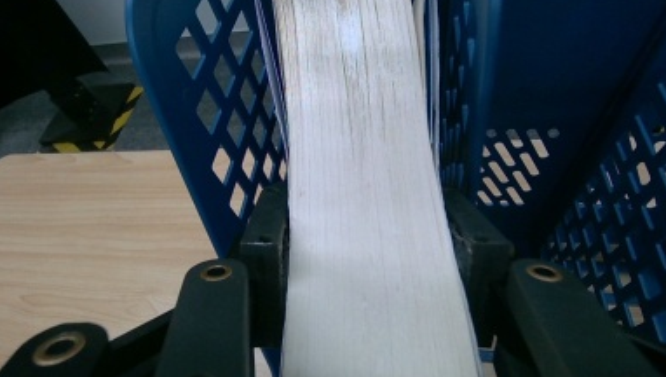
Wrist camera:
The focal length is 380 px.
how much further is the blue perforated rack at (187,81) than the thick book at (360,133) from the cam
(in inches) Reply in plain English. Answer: About 0.8 inches.
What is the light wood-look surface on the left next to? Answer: A blue perforated holder
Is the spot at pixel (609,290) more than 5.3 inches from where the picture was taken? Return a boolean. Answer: True
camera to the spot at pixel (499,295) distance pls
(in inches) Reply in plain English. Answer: The camera is 2.8 inches from the spot at pixel (499,295).
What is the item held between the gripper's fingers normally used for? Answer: Reading
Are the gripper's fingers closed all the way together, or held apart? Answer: Held apart, around an object
